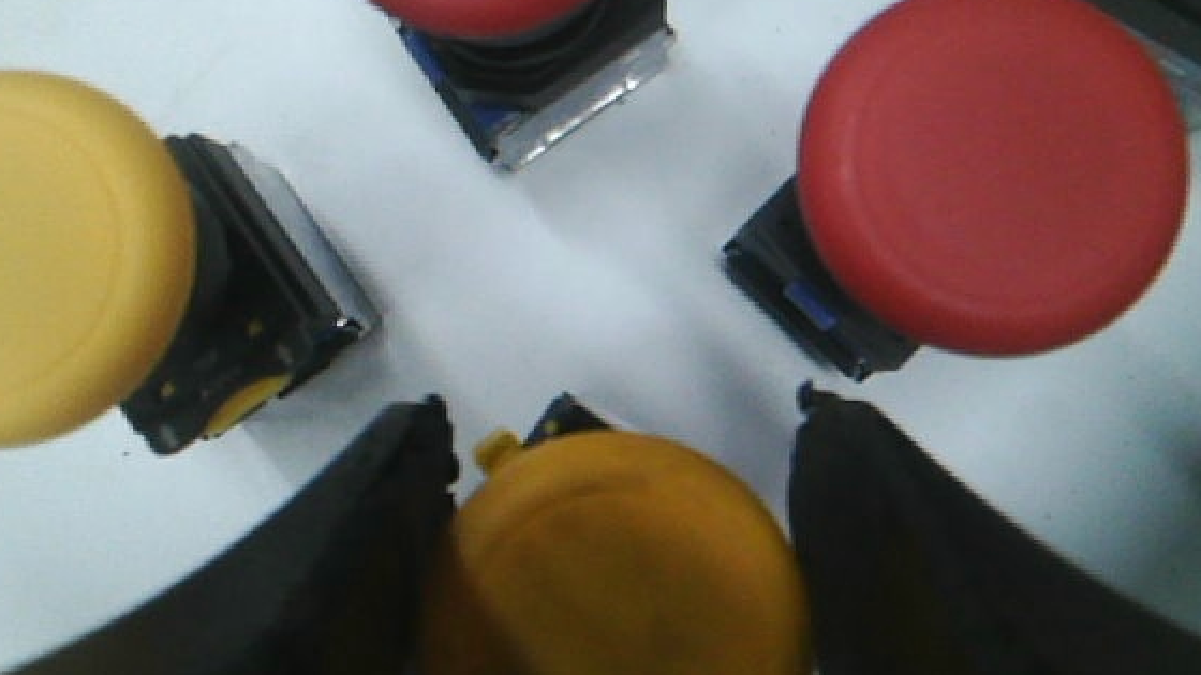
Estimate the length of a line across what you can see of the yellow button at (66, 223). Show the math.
Physical size ≈ 3.5 cm
Endpoints: (66, 80), (66, 429)
Apparent size = 429 - 80 = 349 px
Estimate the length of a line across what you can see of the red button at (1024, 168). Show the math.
Physical size ≈ 3.8 cm
Endpoints: (801, 168), (1187, 168)
Apparent size = 1187 - 801 = 386 px
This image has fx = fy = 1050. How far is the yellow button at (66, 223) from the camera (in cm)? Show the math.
Depth = focal length × physical size / apparent size = 1050 × 3.5 / 349 = 10.5 cm
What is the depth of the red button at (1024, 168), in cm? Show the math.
Depth = focal length × physical size / apparent size = 1050 × 3.8 / 386 = 10.3 cm
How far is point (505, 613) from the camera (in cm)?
10.3
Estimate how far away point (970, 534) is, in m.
0.089
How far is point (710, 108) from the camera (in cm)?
18.2
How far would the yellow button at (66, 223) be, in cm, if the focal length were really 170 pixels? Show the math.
Depth = focal length × physical size / apparent size = 170 × 3.5 / 349 = 1.7 cm
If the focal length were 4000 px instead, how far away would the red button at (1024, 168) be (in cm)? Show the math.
Depth = focal length × physical size / apparent size = 4000 × 3.8 / 386 = 39.4 cm
